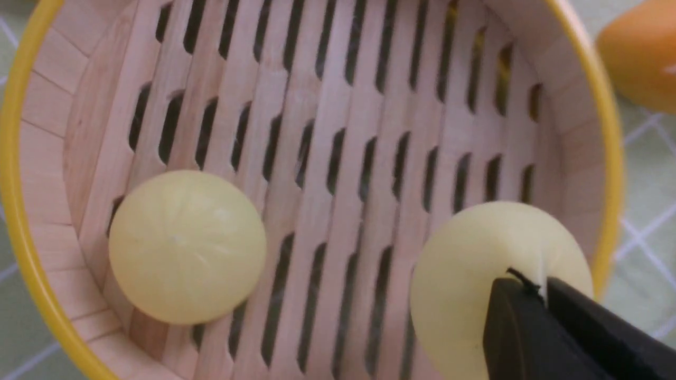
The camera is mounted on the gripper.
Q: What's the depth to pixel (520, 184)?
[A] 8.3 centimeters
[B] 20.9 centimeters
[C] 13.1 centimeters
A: B
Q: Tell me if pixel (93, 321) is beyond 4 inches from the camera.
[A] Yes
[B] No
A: A
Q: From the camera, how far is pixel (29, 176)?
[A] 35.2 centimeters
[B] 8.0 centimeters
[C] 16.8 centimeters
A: C
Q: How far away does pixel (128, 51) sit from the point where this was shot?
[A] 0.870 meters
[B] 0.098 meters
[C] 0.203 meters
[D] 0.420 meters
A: C
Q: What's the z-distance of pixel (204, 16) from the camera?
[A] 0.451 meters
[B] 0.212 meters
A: B
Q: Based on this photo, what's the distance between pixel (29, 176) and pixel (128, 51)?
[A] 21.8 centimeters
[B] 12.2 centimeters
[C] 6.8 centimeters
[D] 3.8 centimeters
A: C
